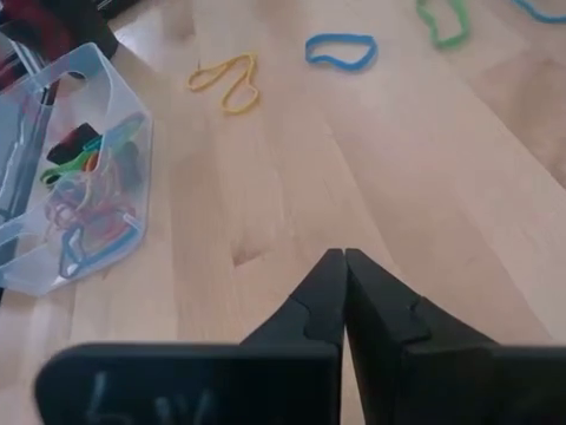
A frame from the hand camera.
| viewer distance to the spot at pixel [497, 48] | 25.3cm |
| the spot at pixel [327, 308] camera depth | 7.1cm |
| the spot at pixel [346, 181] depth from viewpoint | 25.0cm |
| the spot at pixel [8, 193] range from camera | 43.8cm |
